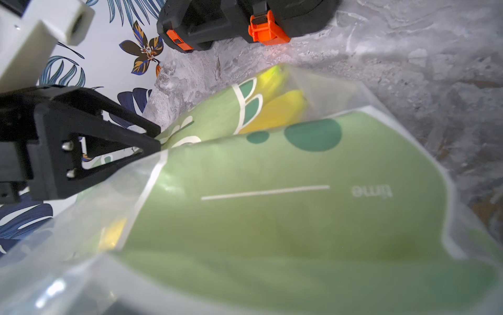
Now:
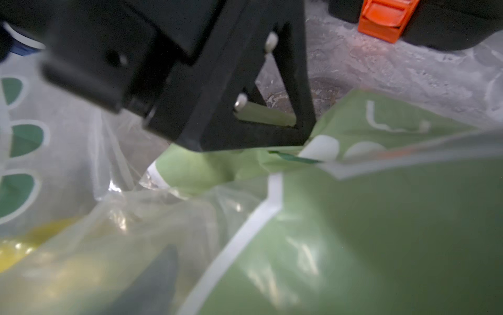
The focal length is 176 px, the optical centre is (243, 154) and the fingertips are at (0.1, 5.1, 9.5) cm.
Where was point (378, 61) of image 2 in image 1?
[282, 58]
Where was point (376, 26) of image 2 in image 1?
[267, 41]
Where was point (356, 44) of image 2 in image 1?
[269, 53]
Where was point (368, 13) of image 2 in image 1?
[258, 37]
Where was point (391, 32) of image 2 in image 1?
[278, 39]
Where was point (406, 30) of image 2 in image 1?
[286, 34]
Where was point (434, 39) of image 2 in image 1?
[307, 29]
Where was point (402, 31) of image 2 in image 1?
[286, 35]
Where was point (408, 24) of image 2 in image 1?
[284, 31]
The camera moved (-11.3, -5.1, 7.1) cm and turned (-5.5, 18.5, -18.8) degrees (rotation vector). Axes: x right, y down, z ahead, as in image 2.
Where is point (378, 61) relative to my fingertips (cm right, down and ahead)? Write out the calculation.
Same point in image 1: (282, 58)
Lens distortion: small
Without the rotation = (282, 58) rotated by (5.5, -18.5, 18.8) degrees = (258, 49)
Parallax in x = 258 - 378 = -120 px
Pixels from centre = 258 - 243 = 15 px
Depth = (focal length · move right - pixels from centre · move ahead) / parallax = (176 · (-11.3) - 15 · 7.1) / (-120) = (-1988.8 - 106.5) / (-120) = -2095.3 / (-120) = 17.5 cm
Right of the camera ≈ 13.5 cm
Down from the camera ≈ -8.5 cm
From the fingertips = (right, down, depth) - fingertips = (13.5, -8.5, 17.5) - (0.1, 5.1, 9.5) = (13.4, -13.6, 8.0) cm
Between the fingers? no
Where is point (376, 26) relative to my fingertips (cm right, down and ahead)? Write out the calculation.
Same point in image 1: (267, 41)
Lens distortion: small
Without the rotation = (267, 41) rotated by (5.5, -18.5, 18.8) degrees = (250, 24)
Parallax in x = 250 - 376 = -126 px
Pixels from centre = 250 - 243 = 7 px
Depth = (focal length · move right - pixels from centre · move ahead) / parallax = (176 · (-11.3) - 7 · 7.1) / (-126) = (-1988.8 - 49.7) / (-126) = -2038.5 / (-126) = 16.2 cm
Right of the camera ≈ 12.3 cm
Down from the camera ≈ -11.0 cm
From the fingertips = (right, down, depth) - fingertips = (12.3, -11.0, 16.2) - (0.1, 5.1, 9.5) = (12.2, -16.1, 6.7) cm
Between the fingers? no
